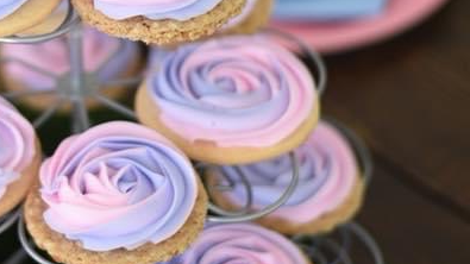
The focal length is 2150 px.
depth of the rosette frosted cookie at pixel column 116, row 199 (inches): 32.3
